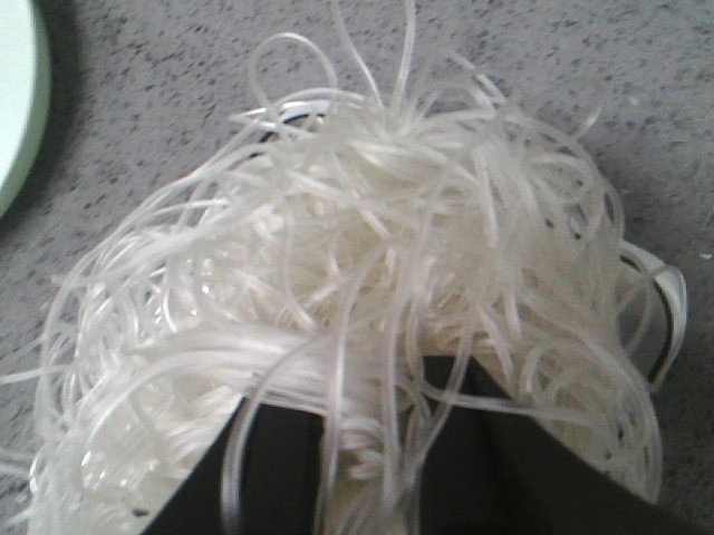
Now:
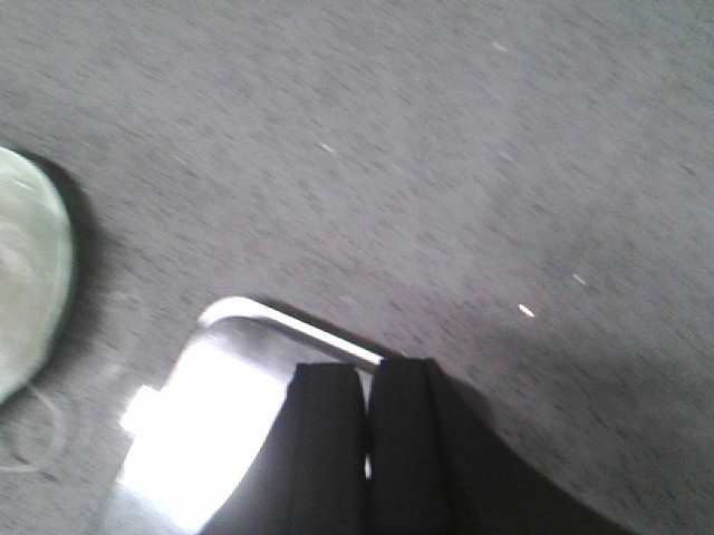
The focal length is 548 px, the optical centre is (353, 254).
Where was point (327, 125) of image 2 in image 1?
out of view
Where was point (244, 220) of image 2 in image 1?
out of view
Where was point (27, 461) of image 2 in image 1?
out of view
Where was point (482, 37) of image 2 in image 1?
out of view
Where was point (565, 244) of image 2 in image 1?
out of view
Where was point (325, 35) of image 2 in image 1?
out of view
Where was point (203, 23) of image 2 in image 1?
out of view
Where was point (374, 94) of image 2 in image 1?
out of view
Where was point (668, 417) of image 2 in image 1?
out of view
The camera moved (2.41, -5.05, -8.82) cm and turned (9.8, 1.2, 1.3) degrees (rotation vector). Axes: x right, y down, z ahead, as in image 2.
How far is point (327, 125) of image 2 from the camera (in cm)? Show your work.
Match in image 1: out of view, so can't triangulate
Estimated depth ≈ 33.6 cm
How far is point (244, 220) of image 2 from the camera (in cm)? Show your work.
Match in image 1: out of view, so can't triangulate
Estimated depth ≈ 32.6 cm
